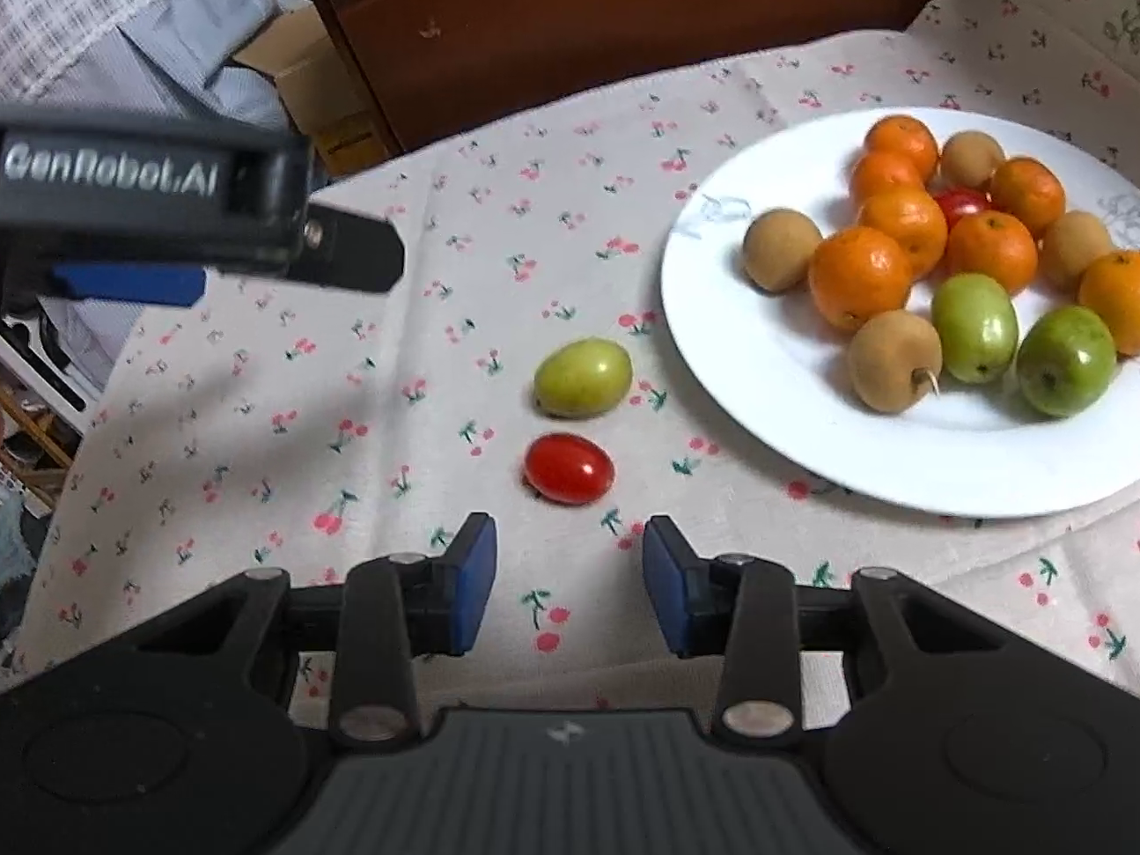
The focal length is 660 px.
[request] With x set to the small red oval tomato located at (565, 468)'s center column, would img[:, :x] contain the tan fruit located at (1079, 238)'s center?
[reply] no
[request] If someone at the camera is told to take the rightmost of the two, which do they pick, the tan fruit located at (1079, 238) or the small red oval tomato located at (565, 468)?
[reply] the tan fruit
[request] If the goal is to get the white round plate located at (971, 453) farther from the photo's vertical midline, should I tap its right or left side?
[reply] left
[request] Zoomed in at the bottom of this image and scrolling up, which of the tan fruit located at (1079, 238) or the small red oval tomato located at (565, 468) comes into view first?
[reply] the small red oval tomato
